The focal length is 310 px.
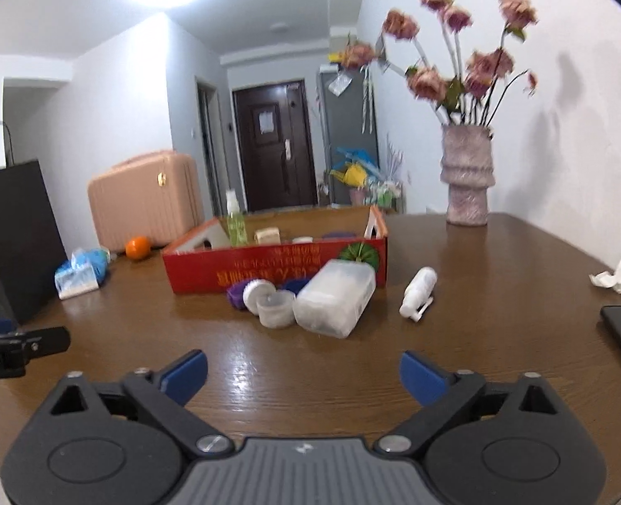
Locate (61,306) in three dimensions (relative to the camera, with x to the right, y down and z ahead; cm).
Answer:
(-49.5, 9.4, 46.2)

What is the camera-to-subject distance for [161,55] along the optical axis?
237.1cm

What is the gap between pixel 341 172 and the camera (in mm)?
2990

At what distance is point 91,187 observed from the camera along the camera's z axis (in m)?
0.68

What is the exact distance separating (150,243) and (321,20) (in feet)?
12.63

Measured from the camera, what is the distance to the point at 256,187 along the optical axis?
4.97 metres

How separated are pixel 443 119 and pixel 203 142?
305.3 centimetres

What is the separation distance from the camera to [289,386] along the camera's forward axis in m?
0.25

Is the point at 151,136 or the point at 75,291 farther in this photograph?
the point at 151,136

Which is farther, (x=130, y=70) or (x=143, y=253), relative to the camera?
(x=130, y=70)

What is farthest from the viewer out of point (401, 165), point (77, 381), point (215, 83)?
point (215, 83)

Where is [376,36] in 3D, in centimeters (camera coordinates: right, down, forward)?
(56.1, -185.5, 213.5)

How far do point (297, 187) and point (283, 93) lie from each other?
158.0 centimetres

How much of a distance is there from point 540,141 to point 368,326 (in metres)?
0.67

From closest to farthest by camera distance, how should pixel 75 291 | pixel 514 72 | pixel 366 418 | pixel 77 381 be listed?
pixel 77 381, pixel 366 418, pixel 75 291, pixel 514 72

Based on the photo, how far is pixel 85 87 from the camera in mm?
2429

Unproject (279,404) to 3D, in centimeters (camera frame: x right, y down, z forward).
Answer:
(-2.5, 12.2, 22.7)

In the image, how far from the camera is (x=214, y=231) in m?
0.60

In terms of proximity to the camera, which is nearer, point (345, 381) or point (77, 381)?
point (77, 381)

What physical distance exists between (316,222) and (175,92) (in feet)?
9.79

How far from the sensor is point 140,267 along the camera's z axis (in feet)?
2.03

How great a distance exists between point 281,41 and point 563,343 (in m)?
4.86

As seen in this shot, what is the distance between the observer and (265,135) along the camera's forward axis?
4703 mm
